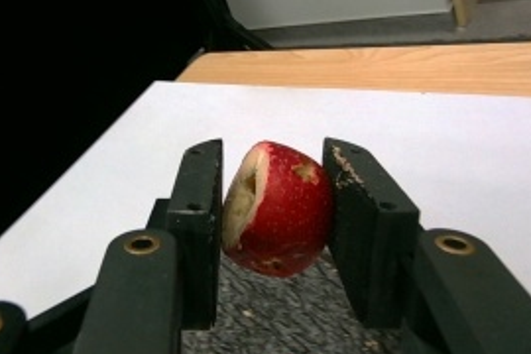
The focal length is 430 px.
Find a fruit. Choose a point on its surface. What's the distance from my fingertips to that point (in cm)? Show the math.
Where the fingertips would meet: pixel (271, 160), depth ≈ 11.2 cm
Fruit: pixel (280, 195), depth ≈ 8.6 cm
Ahead = object depth - fingertip depth = 8.6 - 11.2 = -2.6 cm
Right of the fingertips ≈ 0.0 cm
Down from the fingertips ≈ 0.6 cm
Total distance = sqrt(ahead^2 + right^2 + down^2) = sqrt((-2.6)^2 + 0.0^2 + 0.6^2) = 2.7 cm
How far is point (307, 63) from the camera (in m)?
0.499
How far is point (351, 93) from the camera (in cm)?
41.1
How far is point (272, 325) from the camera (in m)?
0.265
